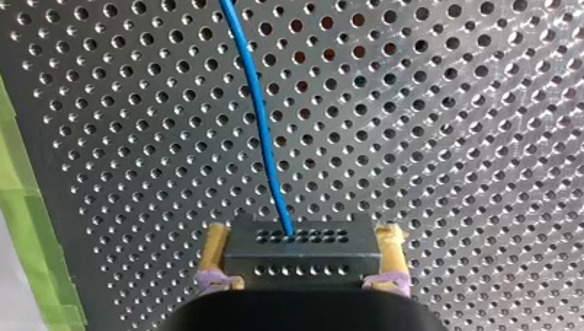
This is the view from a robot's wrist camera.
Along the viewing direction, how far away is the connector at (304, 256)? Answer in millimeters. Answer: 103
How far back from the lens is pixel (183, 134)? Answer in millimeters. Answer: 326
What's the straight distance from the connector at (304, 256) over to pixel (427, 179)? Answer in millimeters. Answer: 245
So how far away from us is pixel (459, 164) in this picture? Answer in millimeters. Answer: 324
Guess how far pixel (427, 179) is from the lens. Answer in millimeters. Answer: 326
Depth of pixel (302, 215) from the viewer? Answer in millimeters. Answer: 350
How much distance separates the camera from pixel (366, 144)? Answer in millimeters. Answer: 317
